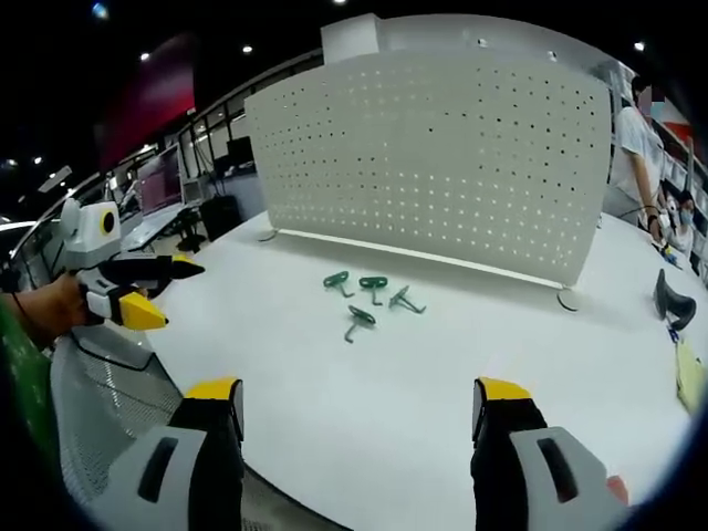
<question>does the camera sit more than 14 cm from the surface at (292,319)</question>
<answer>Yes.</answer>
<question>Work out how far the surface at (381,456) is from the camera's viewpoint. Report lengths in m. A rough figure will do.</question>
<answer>Approx. 0.16 m.</answer>
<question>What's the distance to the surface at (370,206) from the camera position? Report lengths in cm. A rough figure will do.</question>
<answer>Approx. 42 cm.</answer>
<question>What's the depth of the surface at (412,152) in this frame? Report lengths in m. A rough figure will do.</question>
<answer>Approx. 0.32 m.</answer>
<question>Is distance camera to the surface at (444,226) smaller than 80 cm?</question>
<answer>Yes.</answer>
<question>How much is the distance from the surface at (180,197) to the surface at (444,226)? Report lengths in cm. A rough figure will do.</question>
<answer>Approx. 83 cm.</answer>
